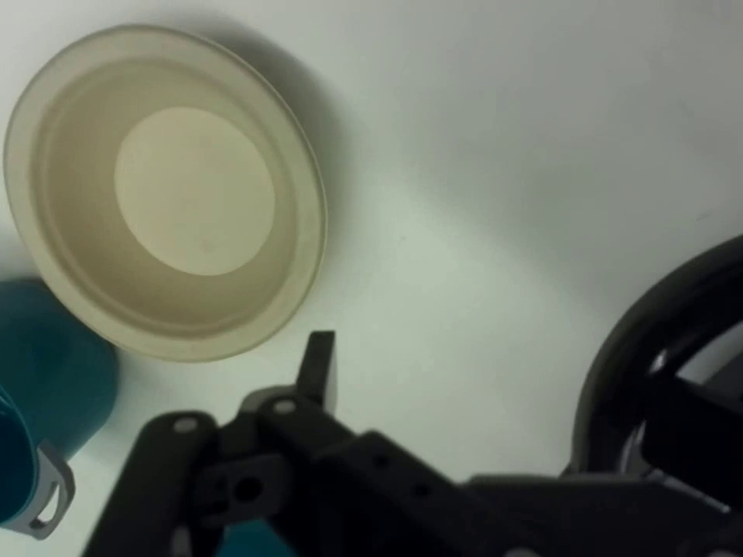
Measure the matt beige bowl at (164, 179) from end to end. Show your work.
Real size ~ 15.3 cm
Edges: (85, 37), (248, 349)
Size in pixels = sqrt((248 - 85)**2 + (349 - 37)**2) = 352 px
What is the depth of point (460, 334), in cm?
29.8
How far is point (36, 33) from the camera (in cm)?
28.1
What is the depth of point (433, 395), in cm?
31.3
